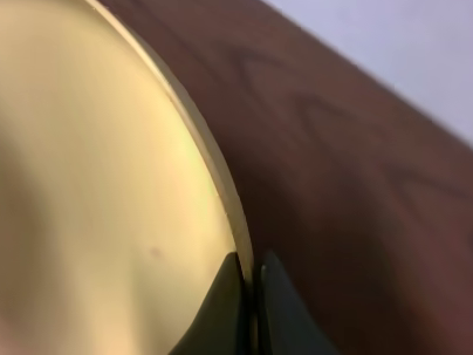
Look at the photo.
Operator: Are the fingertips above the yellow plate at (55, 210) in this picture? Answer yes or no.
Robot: no
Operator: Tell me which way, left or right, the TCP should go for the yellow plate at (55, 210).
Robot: left
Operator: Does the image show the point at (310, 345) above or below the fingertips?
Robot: below
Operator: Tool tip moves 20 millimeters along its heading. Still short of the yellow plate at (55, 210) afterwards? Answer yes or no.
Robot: yes
